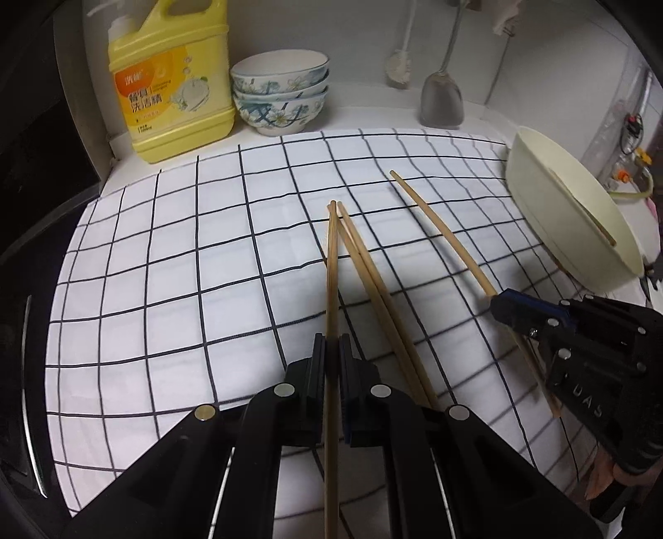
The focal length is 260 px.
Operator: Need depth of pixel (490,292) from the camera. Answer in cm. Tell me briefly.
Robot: Measured from the camera, pixel (490,292) is 14.9 centimeters away.
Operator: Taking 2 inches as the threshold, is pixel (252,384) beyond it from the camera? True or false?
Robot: True
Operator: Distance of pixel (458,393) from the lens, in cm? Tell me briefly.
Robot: From where the picture was taken, pixel (458,393) is about 14.2 centimeters away.
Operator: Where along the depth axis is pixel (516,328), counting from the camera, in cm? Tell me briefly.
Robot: From where the picture was taken, pixel (516,328) is about 12.0 centimeters away.
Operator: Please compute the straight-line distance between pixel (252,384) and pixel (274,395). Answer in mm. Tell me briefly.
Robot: The distance from pixel (252,384) to pixel (274,395) is 78 millimeters.
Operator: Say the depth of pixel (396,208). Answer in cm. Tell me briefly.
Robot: Pixel (396,208) sits 22.6 centimeters from the camera.
